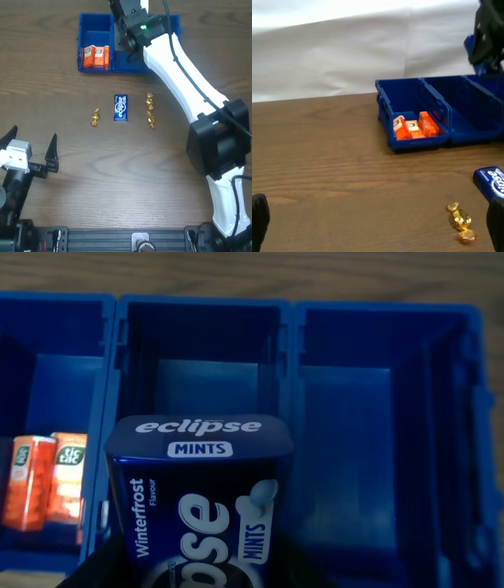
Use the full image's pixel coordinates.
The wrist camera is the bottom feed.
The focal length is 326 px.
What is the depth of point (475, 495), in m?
0.160
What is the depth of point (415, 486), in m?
0.209
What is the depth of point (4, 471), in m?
0.222
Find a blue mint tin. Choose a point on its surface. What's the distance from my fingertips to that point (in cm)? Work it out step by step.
Where the fingertips would meet: pixel (207, 526), depth ~ 9.9 cm
Blue mint tin: pixel (199, 514), depth ~ 6.6 cm
Forward = object depth - fingertip depth = 6.6 - 9.9 = -3.3 cm
Right of the fingertips ~ -0.2 cm
Down from the fingertips ~ -1.3 cm
Total distance = sqrt(forward**2 + right**2 + down**2) = sqrt((-3.3)**2 + (-0.2)**2 + (-1.3)**2) = 3.6 cm
